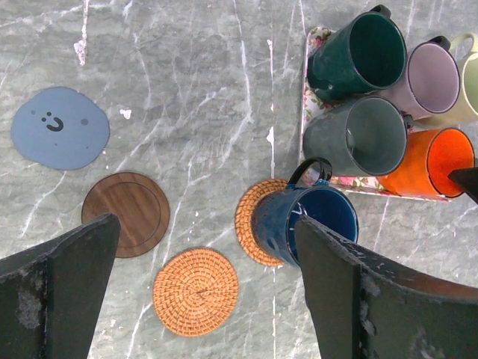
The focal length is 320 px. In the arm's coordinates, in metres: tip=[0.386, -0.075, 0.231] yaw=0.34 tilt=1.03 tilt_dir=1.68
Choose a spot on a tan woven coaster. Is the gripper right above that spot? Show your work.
Tan woven coaster: at (196, 288)
Going straight down, the gripper lands at: (141, 215)
Error right in the image ≈ 0.064 m
Error up in the image ≈ -0.081 m
Image right, in the arm's axes = (cos(yaw), sin(yaw)) = (cos(0.34), sin(0.34)) = (0.943, 0.333)
Image up, in the arm's axes = (-sin(yaw), cos(yaw)) = (-0.333, 0.943)
Move = error right · image right + error up · image up = 0.064 · (0.943, 0.333) + (-0.081) · (-0.333, 0.943) = (0.087, -0.055) m
Goal = tip + move = (0.386, -0.075) + (0.087, -0.055) = (0.473, -0.130) m
Length of the move = √(0.087² + (-0.055)²) = 0.103 m
Lined up (within 0.02 m)? 0.103 ≥ 0.02, so no
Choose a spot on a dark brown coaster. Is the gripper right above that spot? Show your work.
Dark brown coaster: at (127, 196)
Going straight down, the gripper lands at: (141, 215)
Error right in the image ≈ -0.016 m
Error up in the image ≈ 0.021 m
Image right, in the arm's axes = (cos(yaw), sin(yaw)) = (cos(0.34), sin(0.34)) = (0.943, 0.333)
Image up, in the arm's axes = (-sin(yaw), cos(yaw)) = (-0.333, 0.943)
Move = error right · image right + error up · image up = -0.016 · (0.943, 0.333) + 0.021 · (-0.333, 0.943) = (-0.022, 0.014) m
Goal = tip + move = (0.386, -0.075) + (-0.022, 0.014) = (0.364, -0.061) m
Length of the move = √((-0.022)² + 0.014²) = 0.026 m
Lined up (within 0.02 m)? 0.026 ≥ 0.02, so no
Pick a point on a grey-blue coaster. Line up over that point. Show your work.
Grey-blue coaster: at (59, 132)
Going straight down, the gripper lands at: (141, 215)
Error right in the image ≈ -0.085 m
Error up in the image ≈ 0.083 m
Image right, in the arm's axes = (cos(yaw), sin(yaw)) = (cos(0.34), sin(0.34)) = (0.943, 0.333)
Image up, in the arm's axes = (-sin(yaw), cos(yaw)) = (-0.333, 0.943)
Move = error right · image right + error up · image up = -0.085 · (0.943, 0.333) + 0.083 · (-0.333, 0.943) = (-0.108, 0.050) m
Goal = tip + move = (0.386, -0.075) + (-0.108, 0.050) = (0.278, -0.025) m
Length of the move = √((-0.108)² + 0.050²) = 0.119 m
Lined up before moving (within 0.02 m)? 0.119 ≥ 0.02, so no
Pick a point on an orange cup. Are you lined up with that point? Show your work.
Orange cup: at (439, 151)
Going straight down, the gripper lands at: (141, 215)
Error right in the image ≈ 0.352 m
Error up in the image ≈ 0.082 m
Image right, in the arm's axes = (cos(yaw), sin(yaw)) = (cos(0.34), sin(0.34)) = (0.943, 0.333)
Image up, in the arm's axes = (-sin(yaw), cos(yaw)) = (-0.333, 0.943)
Move = error right · image right + error up · image up = 0.352 · (0.943, 0.333) + 0.082 · (-0.333, 0.943) = (0.305, 0.195) m
Goal = tip + move = (0.386, -0.075) + (0.305, 0.195) = (0.691, 0.120) m
Length of the move = √(0.305² + 0.195²) = 0.362 m
Lined up (within 0.02 m)? 0.362 ≥ 0.02, so no
